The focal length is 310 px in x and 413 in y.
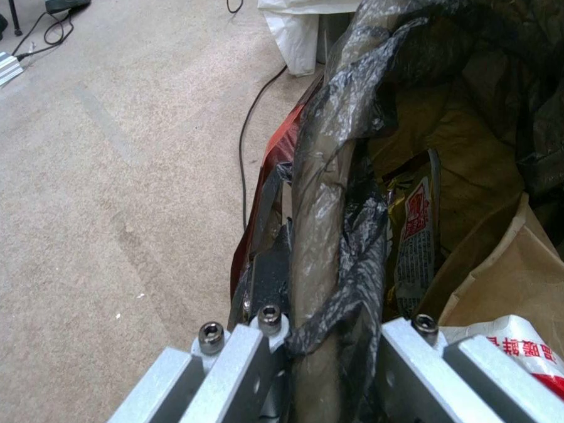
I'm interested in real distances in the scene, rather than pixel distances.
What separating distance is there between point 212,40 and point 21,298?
2.528 feet

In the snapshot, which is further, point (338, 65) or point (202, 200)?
point (202, 200)

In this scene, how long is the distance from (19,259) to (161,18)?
885 mm

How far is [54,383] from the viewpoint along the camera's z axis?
405mm

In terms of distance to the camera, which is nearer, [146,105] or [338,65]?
[338,65]

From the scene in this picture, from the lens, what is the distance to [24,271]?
518 millimetres

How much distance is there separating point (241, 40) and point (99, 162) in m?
0.53

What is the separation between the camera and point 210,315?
0.45 meters

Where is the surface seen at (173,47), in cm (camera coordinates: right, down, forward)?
(-35.8, -40.4, 100.6)

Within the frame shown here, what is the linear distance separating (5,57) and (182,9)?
24.48 inches

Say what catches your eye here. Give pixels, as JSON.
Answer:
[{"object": "yellow wrapper", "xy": [415, 230]}]

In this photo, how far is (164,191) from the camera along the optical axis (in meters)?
0.61

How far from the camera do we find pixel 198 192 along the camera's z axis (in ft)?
1.98

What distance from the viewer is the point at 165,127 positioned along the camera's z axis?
29.31 inches

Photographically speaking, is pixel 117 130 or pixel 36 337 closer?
pixel 36 337

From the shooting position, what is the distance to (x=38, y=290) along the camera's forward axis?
0.49 m

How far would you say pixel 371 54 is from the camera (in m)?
0.13

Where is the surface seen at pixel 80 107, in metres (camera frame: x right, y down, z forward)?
(-0.557, -0.215, 0.833)
